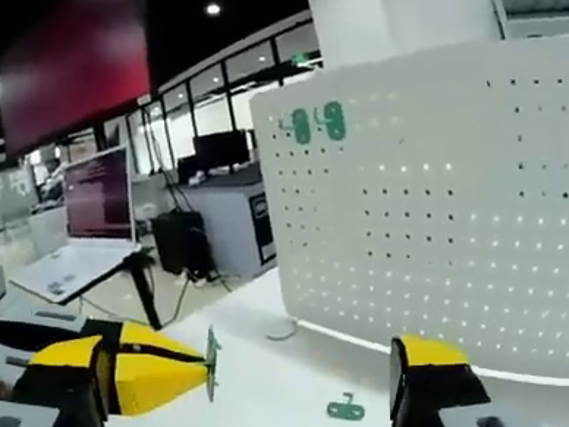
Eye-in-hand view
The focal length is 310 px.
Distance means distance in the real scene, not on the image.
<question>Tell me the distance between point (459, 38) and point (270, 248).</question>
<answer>93.9 inches</answer>
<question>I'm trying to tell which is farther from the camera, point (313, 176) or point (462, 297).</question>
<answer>Point (313, 176)</answer>
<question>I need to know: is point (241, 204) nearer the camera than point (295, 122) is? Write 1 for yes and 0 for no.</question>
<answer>0</answer>
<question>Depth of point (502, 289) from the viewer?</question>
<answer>10.4 inches</answer>
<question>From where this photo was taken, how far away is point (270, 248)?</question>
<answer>98.3 inches</answer>
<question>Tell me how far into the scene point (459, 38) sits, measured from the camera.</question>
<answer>77.1 inches</answer>
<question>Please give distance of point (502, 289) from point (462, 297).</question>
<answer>1.9 inches</answer>
